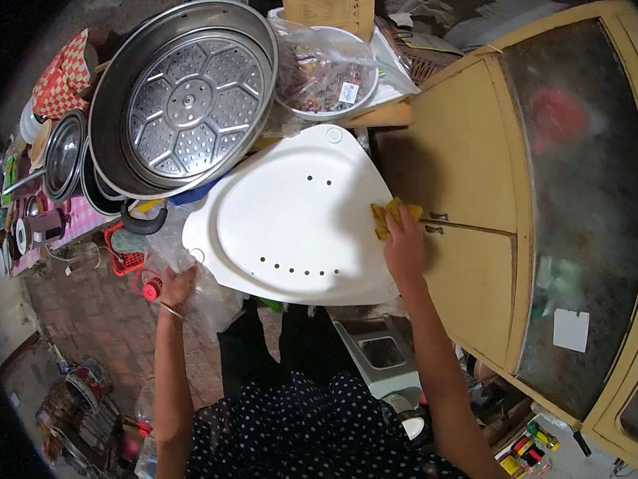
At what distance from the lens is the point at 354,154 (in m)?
0.451

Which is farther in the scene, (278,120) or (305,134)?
(305,134)

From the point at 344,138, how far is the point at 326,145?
3.8 cm

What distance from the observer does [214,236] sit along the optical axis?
44.7 cm

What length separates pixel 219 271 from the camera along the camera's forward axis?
0.441m

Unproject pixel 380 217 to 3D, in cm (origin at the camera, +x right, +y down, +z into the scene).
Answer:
(12.2, -4.4, 47.9)

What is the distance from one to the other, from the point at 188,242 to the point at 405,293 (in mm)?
405

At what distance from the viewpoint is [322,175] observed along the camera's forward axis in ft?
1.559

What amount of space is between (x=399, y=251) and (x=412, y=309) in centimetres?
10.3

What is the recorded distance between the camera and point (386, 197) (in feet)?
1.559

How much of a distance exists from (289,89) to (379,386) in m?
0.979

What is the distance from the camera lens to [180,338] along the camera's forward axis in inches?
13.07

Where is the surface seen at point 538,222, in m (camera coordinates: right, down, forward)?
(0.453, -0.043, 0.358)

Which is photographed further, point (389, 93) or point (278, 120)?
point (389, 93)

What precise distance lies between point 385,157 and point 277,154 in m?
0.677

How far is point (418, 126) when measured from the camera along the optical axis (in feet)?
2.437

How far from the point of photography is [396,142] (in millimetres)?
891

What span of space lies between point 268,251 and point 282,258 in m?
0.033

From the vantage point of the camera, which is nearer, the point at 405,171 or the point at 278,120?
the point at 278,120

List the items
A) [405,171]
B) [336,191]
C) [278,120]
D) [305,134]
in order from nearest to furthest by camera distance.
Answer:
[278,120]
[305,134]
[336,191]
[405,171]

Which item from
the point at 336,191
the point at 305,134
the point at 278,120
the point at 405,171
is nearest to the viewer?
the point at 278,120

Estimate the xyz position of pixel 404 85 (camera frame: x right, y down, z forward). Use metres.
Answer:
(0.149, -0.294, 0.375)

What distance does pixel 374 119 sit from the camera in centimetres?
55.9
